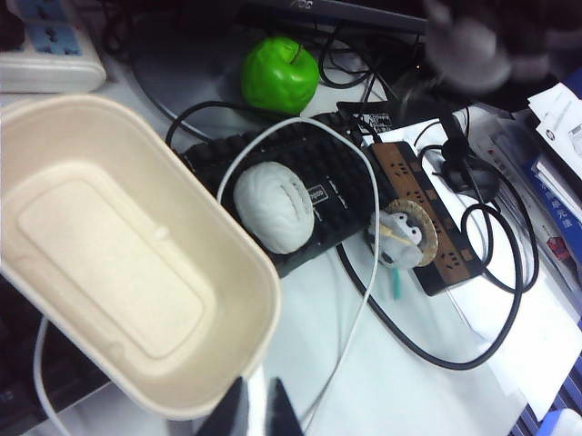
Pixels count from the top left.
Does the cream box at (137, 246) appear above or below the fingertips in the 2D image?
above
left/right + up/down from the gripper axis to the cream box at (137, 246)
left by 9.6 cm, then down by 6.6 cm
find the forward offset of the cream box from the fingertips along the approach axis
15.9 cm
